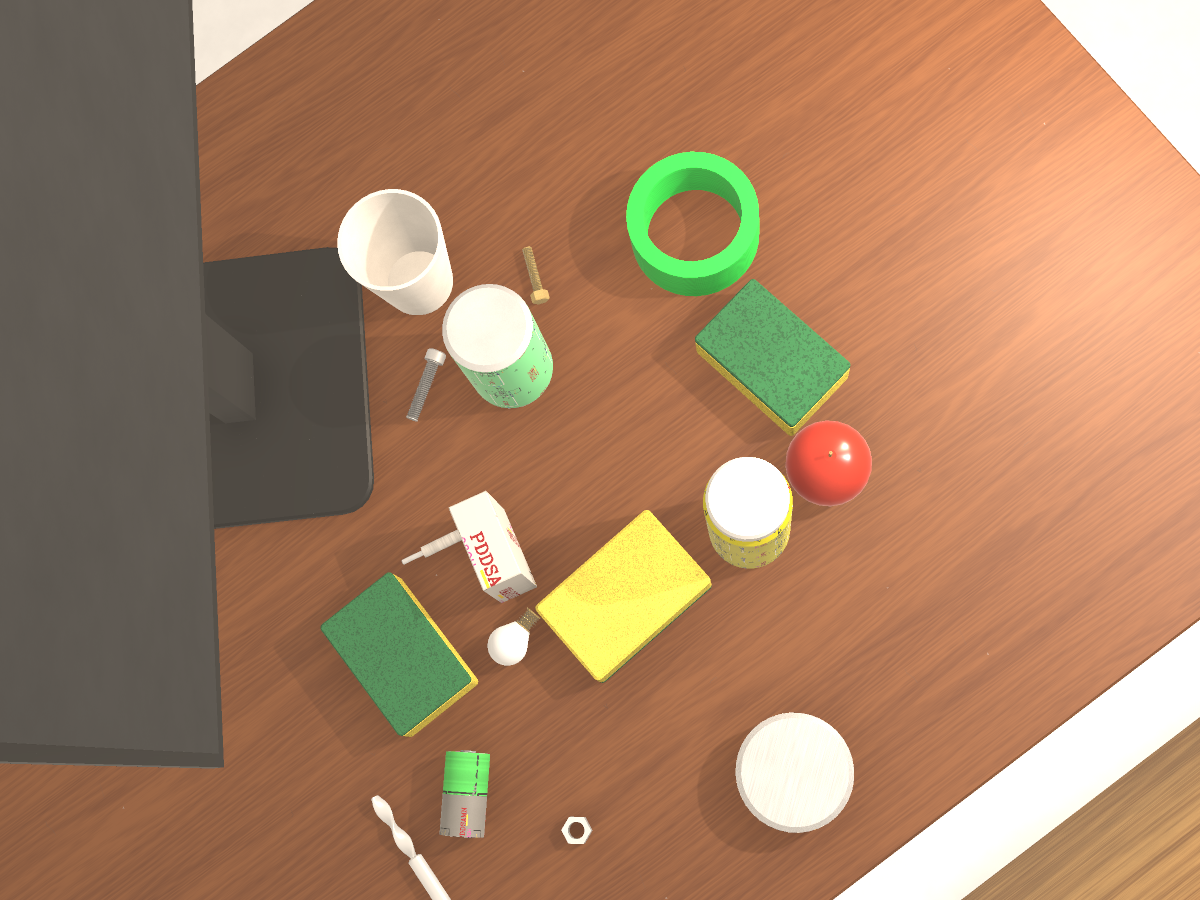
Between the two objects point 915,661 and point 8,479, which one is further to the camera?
point 915,661

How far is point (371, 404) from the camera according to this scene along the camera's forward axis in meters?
1.27

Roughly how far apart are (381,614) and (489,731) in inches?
4.76

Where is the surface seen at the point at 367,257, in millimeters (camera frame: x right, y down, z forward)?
(-181, -150, 1243)

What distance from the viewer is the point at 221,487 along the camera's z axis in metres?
1.26

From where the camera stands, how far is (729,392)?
124.5cm

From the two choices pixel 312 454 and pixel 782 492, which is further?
pixel 312 454

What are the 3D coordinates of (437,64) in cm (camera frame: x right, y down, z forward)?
(-13.5, -32.0, 132.7)

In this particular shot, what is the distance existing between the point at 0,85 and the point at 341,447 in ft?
1.54

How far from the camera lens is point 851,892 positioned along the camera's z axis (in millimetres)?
1967

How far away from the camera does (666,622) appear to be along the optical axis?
1.19m

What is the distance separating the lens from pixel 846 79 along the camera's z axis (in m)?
1.29

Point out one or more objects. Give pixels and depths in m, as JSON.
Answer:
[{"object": "sponge", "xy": [399, 655], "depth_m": 1.193}]

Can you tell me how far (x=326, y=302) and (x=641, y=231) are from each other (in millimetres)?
262

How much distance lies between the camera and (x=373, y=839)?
3.946 ft

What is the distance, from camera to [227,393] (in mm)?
1204

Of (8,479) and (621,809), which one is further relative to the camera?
(621,809)

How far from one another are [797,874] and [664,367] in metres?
0.40
